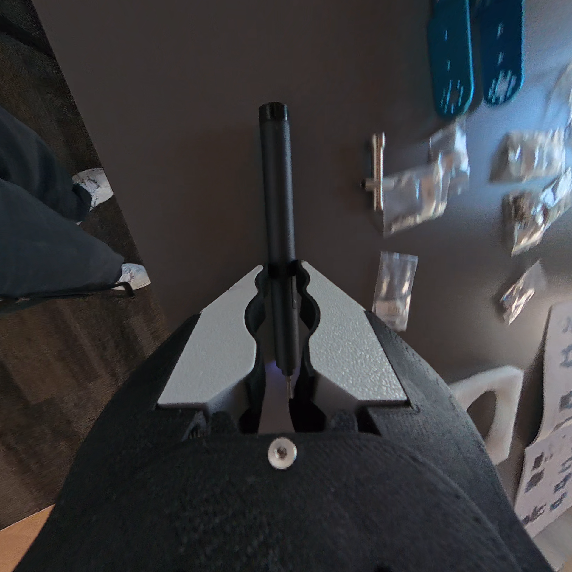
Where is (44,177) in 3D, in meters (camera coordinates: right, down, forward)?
(-0.459, -0.206, 0.455)

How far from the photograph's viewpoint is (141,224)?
0.13 metres

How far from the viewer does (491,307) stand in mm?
249

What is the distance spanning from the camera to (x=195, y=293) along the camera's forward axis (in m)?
0.14

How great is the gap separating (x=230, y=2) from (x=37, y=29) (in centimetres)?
122.2

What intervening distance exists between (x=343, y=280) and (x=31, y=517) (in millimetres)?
1787

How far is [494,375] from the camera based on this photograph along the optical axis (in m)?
0.26

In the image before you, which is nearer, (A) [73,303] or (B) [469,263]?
(B) [469,263]

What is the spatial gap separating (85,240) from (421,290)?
59.0 cm

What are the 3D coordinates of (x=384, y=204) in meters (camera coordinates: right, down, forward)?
(0.073, -0.060, 0.177)

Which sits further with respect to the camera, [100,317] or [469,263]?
[100,317]

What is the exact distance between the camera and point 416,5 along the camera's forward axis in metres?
0.16

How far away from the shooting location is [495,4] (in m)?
0.17

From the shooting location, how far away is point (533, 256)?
0.26 meters

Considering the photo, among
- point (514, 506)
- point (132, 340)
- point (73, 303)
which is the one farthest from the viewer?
point (132, 340)

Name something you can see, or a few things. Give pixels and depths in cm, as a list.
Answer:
- slim black electric screwdriver (276, 189): 13.3 cm
- printed sheet (554, 464): 37.6 cm

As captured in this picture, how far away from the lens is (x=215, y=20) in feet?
0.40

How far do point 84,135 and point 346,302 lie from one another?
122.2 centimetres
